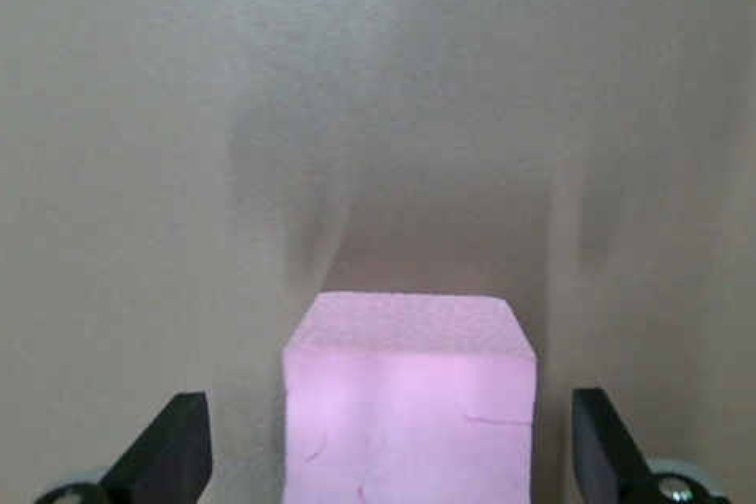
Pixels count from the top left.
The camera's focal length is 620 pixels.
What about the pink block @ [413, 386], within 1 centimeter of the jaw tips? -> No
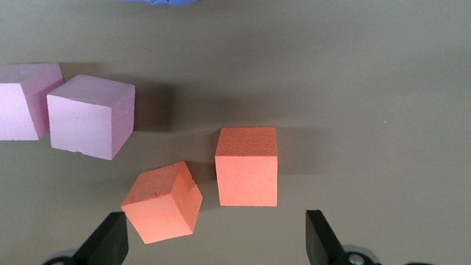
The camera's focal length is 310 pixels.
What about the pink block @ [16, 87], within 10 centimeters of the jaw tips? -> No
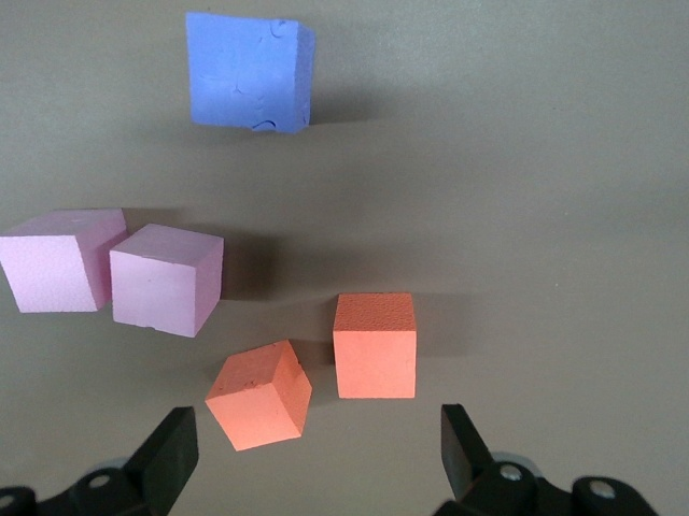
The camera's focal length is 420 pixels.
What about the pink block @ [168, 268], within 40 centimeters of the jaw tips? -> Yes
